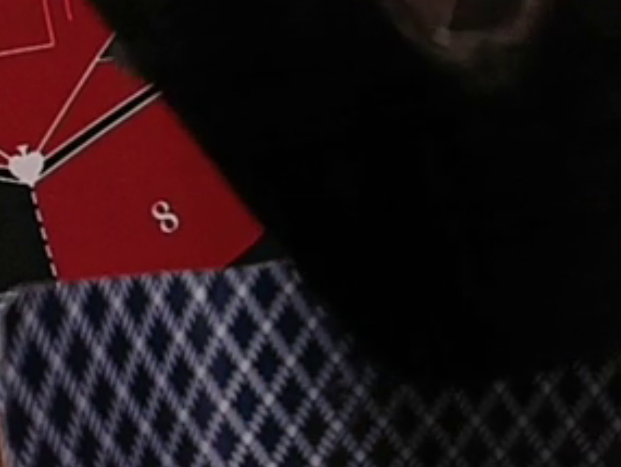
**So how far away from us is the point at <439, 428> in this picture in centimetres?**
6.0 centimetres

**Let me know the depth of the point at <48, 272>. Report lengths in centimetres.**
29.0 centimetres

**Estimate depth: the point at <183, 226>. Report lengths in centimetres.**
32.2 centimetres

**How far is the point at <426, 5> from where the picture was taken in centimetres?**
42.2 centimetres

